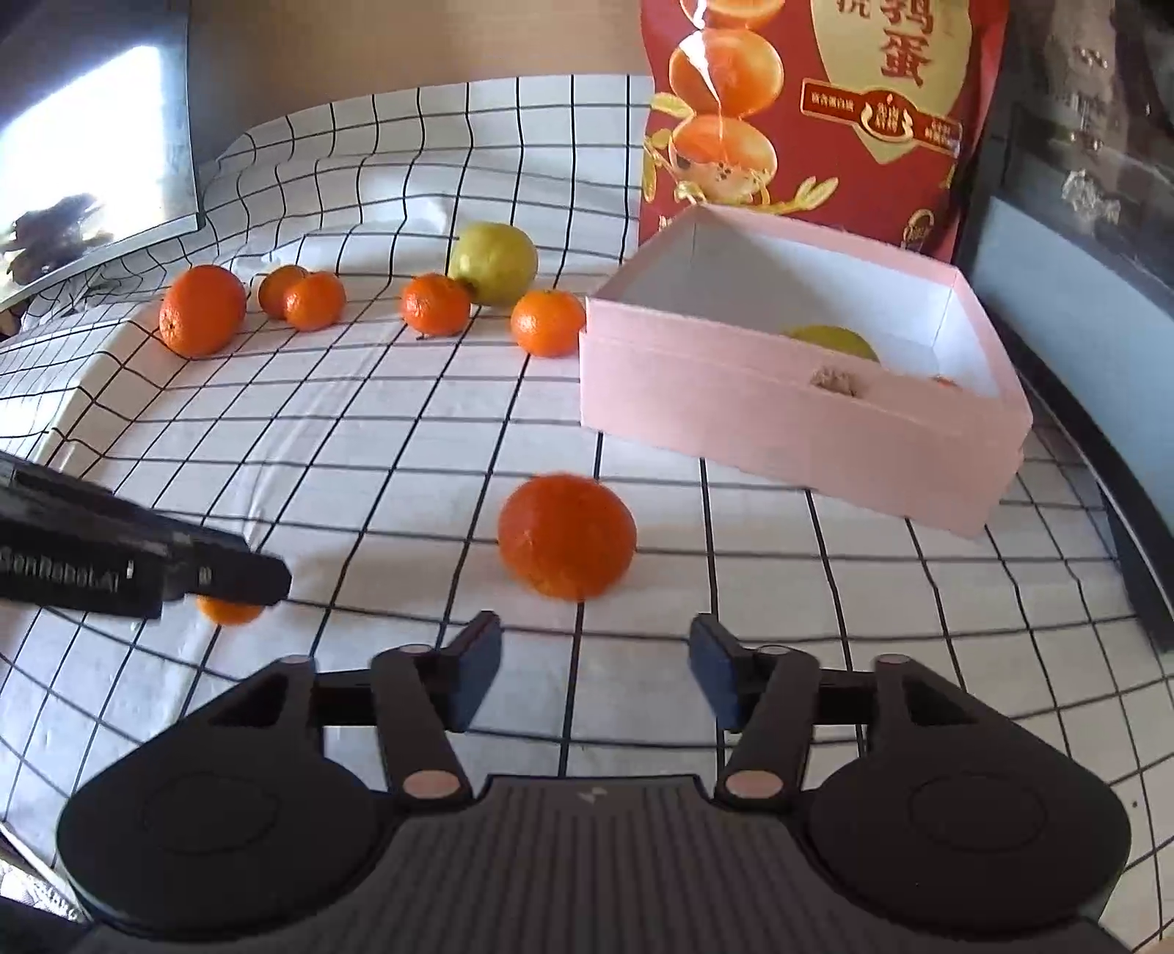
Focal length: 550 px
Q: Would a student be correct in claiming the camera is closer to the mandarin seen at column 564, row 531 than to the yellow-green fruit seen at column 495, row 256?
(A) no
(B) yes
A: (B) yes
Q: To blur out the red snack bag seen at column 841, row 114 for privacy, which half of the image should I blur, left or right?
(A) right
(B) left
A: (A) right
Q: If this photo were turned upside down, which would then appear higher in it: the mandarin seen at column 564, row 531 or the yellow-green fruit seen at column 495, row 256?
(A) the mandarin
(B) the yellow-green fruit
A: (A) the mandarin
